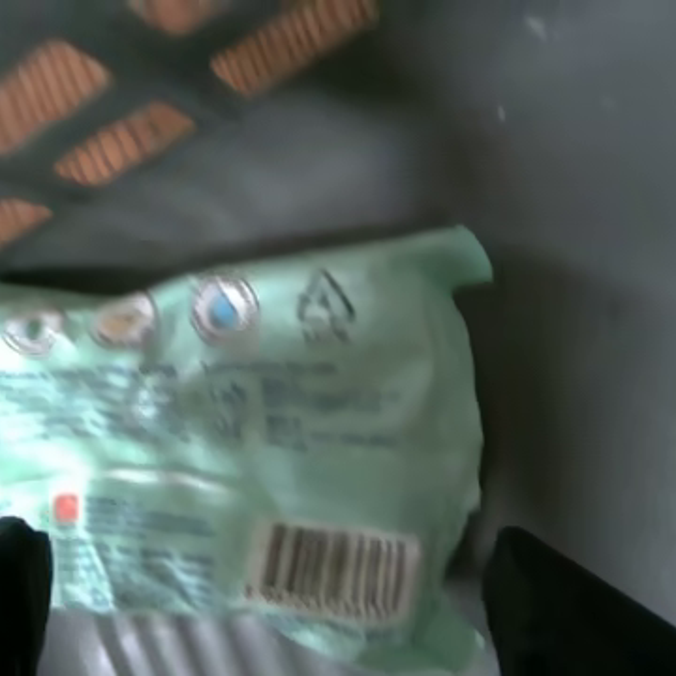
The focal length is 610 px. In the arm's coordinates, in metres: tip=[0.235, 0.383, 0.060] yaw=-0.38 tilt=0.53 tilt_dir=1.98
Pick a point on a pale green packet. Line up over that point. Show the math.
Pale green packet: at (215, 423)
Where the gripper would land: (281, 530)
Offset right in the picture ≈ -0.012 m
Offset up in the picture ≈ 0.018 m
Picture right, in the arm's axes = (cos(yaw), sin(yaw)) = (cos(-0.38), sin(-0.38)) = (0.929, -0.371)
Picture up, in the arm's axes = (-sin(yaw), cos(yaw)) = (0.371, 0.929)
Move = offset right × picture right + offset up × picture up = -0.012 × (0.929, -0.371) + 0.018 × (0.371, 0.929) = (-0.004, 0.021) m
New position = tip + move = (0.235, 0.383) + (-0.004, 0.021) = (0.231, 0.404) m
Length of the move = √((-0.004)² + 0.021²) = 0.021 m
Lined up to begin with (within 0.02 m)? 0.021 ≥ 0.02, so no
